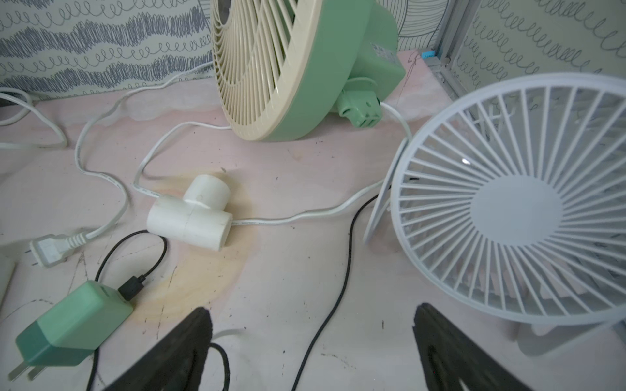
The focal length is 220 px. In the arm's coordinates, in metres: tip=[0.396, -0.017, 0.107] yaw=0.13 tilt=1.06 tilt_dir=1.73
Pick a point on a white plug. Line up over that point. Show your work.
White plug: at (51, 248)
Spot straight below the gripper: (316, 333)
Offset right in the picture ≈ -0.259 m
Offset up in the picture ≈ 0.064 m
Picture right, in the arm's axes = (cos(yaw), sin(yaw)) = (cos(0.13), sin(0.13)) = (0.992, 0.130)
Picture up, in the arm's axes = (-sin(yaw), cos(yaw)) = (-0.130, 0.992)
Move = offset right * picture right + offset up * picture up = -0.259 * (0.992, 0.130) + 0.064 * (-0.130, 0.992) = (-0.265, 0.030) m
New position = tip + move = (0.396, -0.017) + (-0.265, 0.030) = (0.131, 0.013) m
Length of the move = sqrt((-0.265)^2 + 0.030^2) = 0.267 m
Lined up to begin with (within 0.02 m)? 0.267 >= 0.02, so no
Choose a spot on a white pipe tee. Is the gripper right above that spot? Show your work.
White pipe tee: at (193, 217)
Spot straight below the gripper: (316, 333)
Offset right in the picture ≈ -0.105 m
Offset up in the picture ≈ 0.077 m
Picture right, in the arm's axes = (cos(yaw), sin(yaw)) = (cos(0.13), sin(0.13)) = (0.992, 0.130)
Picture up, in the arm's axes = (-sin(yaw), cos(yaw)) = (-0.130, 0.992)
Move = offset right * picture right + offset up * picture up = -0.105 * (0.992, 0.130) + 0.077 * (-0.130, 0.992) = (-0.114, 0.063) m
New position = tip + move = (0.396, -0.017) + (-0.114, 0.063) = (0.282, 0.046) m
Length of the move = sqrt((-0.114)^2 + 0.063^2) = 0.130 m
Lined up (within 0.02 m)? 0.130 >= 0.02, so no
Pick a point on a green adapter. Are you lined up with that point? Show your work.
Green adapter: at (74, 324)
Spot straight below the gripper: (316, 333)
Offset right in the picture ≈ -0.167 m
Offset up in the picture ≈ 0.001 m
Picture right, in the arm's axes = (cos(yaw), sin(yaw)) = (cos(0.13), sin(0.13)) = (0.992, 0.130)
Picture up, in the arm's axes = (-sin(yaw), cos(yaw)) = (-0.130, 0.992)
Move = offset right * picture right + offset up * picture up = -0.167 * (0.992, 0.130) + 0.001 * (-0.130, 0.992) = (-0.166, -0.021) m
New position = tip + move = (0.396, -0.017) + (-0.166, -0.021) = (0.230, -0.038) m
Length of the move = sqrt((-0.166)^2 + (-0.021)^2) = 0.167 m
Lined up (within 0.02 m)? 0.167 >= 0.02, so no
